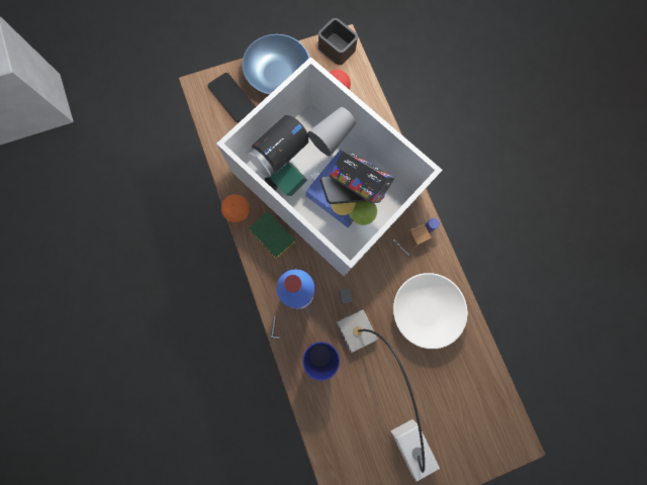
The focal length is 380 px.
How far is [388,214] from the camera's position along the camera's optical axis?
987 mm

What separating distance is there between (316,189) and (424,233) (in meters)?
0.29

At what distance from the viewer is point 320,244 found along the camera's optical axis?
83.2 cm

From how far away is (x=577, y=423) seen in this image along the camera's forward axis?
148.7 centimetres

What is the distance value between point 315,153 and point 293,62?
0.907 ft

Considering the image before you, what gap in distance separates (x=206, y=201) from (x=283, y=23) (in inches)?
36.67

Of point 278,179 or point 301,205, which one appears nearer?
point 278,179

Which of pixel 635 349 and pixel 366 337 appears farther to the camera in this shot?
pixel 635 349

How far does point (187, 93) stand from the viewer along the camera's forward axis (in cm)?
103.8

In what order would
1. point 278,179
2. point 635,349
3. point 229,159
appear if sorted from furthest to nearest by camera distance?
point 635,349, point 278,179, point 229,159

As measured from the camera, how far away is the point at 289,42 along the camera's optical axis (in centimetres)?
104.4

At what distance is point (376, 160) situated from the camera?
1013 millimetres

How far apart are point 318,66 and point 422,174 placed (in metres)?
0.35

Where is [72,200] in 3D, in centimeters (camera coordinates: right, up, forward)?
(-105.6, 17.6, 159.3)

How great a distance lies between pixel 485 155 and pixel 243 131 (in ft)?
4.07

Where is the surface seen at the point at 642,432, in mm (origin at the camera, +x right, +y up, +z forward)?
(1252, -748, 1488)

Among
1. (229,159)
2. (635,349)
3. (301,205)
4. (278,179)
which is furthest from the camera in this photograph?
(635,349)

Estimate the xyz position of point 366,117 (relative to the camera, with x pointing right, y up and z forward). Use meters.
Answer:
(0.100, 0.291, 0.882)

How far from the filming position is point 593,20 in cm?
185.2

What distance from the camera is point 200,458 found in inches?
55.86

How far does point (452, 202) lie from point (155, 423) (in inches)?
58.68

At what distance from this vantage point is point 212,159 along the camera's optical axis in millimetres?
1004
